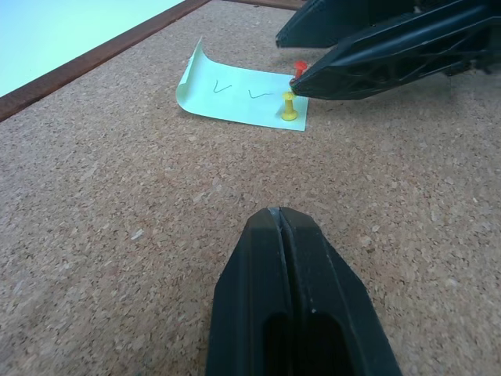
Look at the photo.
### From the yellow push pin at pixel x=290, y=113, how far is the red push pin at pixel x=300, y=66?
I'd say 3.3 centimetres.

